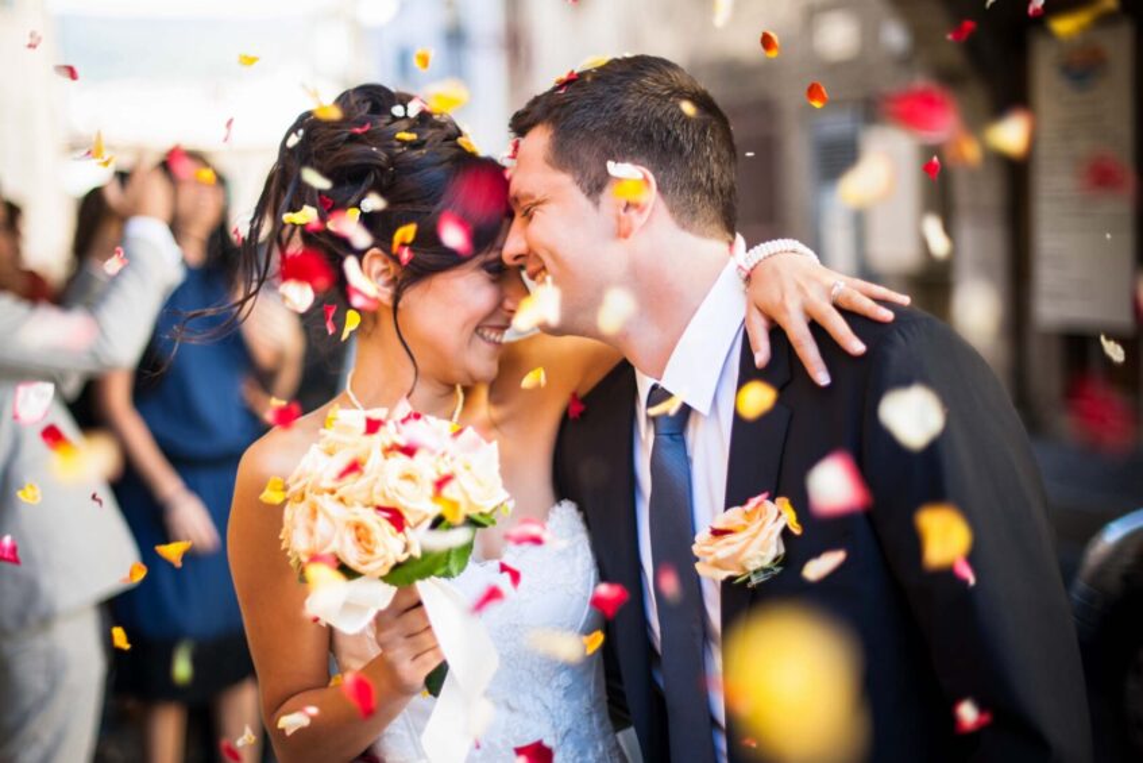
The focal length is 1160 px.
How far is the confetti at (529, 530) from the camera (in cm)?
232.0
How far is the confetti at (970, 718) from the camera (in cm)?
191.6
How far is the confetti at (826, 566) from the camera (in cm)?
198.7
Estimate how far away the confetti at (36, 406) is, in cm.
321.5
